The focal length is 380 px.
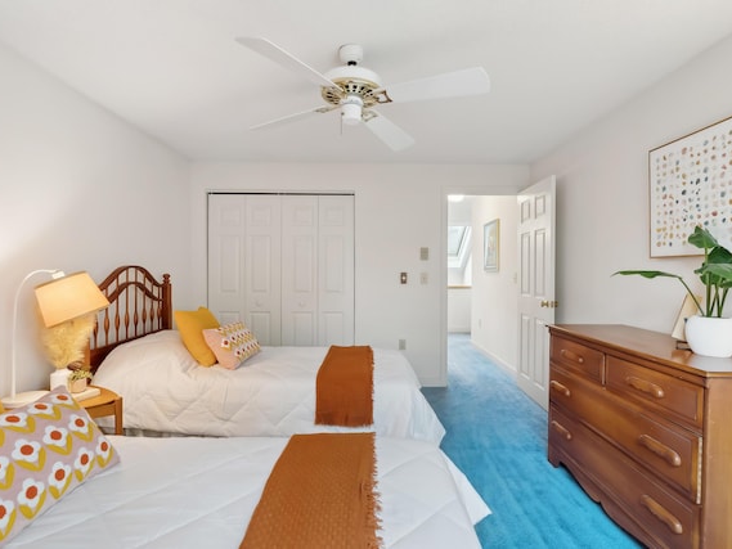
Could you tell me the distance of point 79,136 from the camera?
247 cm

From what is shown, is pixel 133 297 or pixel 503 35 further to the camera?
pixel 133 297

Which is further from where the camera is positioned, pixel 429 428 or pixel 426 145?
pixel 426 145

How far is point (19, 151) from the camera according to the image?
206 centimetres

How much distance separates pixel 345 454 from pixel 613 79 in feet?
8.14

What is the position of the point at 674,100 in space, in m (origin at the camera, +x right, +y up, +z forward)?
(1.75, 0.98, 2.12)

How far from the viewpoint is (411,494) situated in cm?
118

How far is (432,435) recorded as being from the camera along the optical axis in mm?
2336

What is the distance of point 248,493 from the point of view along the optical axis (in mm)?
1213

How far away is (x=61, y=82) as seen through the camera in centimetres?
231

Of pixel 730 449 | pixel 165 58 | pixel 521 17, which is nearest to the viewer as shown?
pixel 730 449

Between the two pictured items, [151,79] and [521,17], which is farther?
[151,79]

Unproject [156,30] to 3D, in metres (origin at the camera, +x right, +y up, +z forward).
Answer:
(-0.98, 1.14, 1.79)

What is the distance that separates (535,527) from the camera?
1862 mm

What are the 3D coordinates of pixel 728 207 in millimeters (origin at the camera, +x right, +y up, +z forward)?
(1722, 318, 1768)

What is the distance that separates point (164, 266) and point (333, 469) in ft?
9.64

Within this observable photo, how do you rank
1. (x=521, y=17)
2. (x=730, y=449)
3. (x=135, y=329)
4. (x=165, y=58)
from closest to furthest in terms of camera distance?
1. (x=730, y=449)
2. (x=521, y=17)
3. (x=165, y=58)
4. (x=135, y=329)

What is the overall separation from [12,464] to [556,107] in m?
3.22

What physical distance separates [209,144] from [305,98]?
1.43 meters

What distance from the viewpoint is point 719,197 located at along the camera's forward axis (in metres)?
1.82

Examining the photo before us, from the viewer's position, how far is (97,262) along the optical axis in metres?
2.67

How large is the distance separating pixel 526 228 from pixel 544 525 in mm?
2593

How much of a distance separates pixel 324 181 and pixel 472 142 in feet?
5.13
